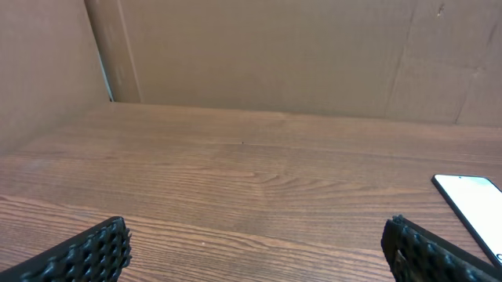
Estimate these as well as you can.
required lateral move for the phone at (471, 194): right
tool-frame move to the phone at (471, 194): right: 295 mm, down: 140 mm, forward: 202 mm
